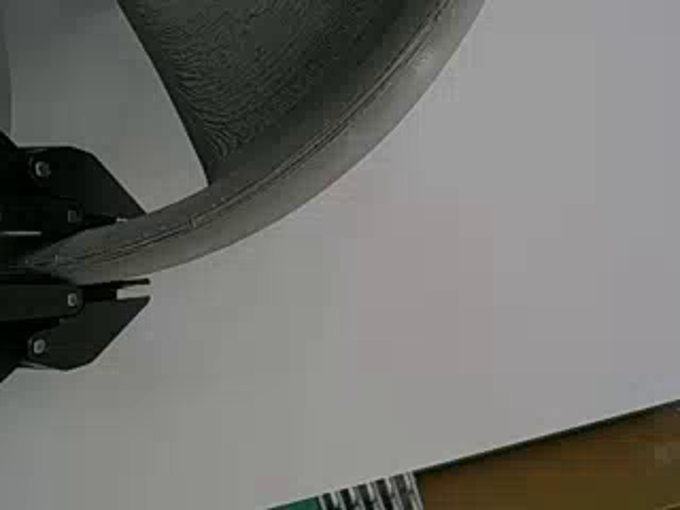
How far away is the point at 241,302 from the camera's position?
0.777 feet

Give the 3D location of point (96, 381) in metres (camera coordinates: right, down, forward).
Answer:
(-0.130, 0.068, 0.241)

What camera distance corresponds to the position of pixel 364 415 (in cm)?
25.1

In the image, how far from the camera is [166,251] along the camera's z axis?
107 mm

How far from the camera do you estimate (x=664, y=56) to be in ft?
0.73

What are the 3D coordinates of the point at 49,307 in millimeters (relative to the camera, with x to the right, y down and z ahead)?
(-68, 12, 106)

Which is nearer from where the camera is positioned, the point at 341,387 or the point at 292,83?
the point at 292,83

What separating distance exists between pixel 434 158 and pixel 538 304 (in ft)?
0.31

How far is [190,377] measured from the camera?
9.57 inches

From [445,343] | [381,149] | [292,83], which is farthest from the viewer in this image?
[445,343]

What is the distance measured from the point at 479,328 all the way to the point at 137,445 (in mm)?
197

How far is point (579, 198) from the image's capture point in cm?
23.4

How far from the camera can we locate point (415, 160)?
0.747ft

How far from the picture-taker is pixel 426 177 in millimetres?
229

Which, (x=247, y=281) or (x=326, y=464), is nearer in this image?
(x=247, y=281)

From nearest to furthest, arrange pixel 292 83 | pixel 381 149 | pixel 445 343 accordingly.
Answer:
1. pixel 292 83
2. pixel 381 149
3. pixel 445 343

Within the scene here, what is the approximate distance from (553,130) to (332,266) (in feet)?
0.42

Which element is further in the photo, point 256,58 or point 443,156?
point 443,156

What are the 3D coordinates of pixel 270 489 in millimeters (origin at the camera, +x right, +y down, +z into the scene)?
(-40, 136, 263)

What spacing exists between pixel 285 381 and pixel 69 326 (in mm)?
146

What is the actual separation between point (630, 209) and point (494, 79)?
9.8 cm

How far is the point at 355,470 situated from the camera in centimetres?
26.3

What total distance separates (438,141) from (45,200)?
17.3 cm
